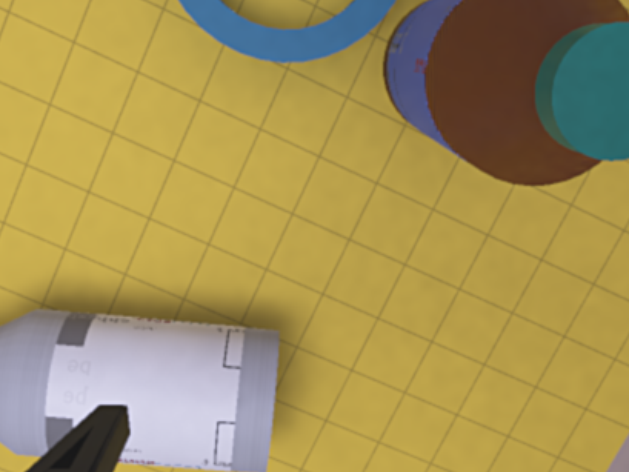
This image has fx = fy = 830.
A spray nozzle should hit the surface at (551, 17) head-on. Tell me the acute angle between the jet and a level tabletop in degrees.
25 deg.
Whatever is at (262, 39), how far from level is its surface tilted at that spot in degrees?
0 deg.
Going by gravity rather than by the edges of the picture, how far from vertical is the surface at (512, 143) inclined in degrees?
25 deg.
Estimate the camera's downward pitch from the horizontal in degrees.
77 deg.
